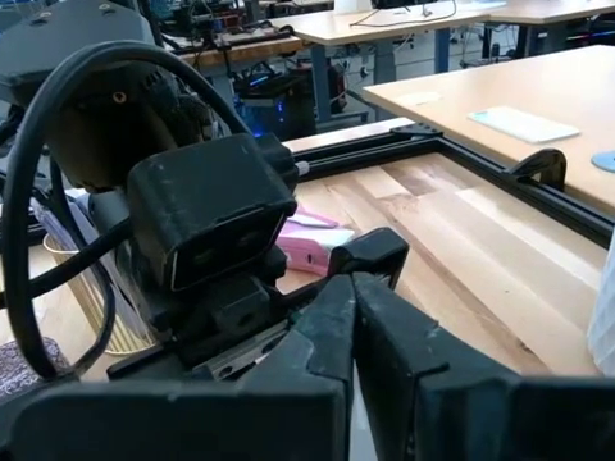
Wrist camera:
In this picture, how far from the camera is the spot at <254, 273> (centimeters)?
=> 16.5 centimeters.
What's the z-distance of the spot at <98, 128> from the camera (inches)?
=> 6.5 inches.
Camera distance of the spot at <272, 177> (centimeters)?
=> 13.4 centimeters.
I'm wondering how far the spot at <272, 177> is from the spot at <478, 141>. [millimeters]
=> 479 millimeters.
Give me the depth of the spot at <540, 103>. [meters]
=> 0.700 meters.
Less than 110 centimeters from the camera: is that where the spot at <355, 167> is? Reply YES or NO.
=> YES.
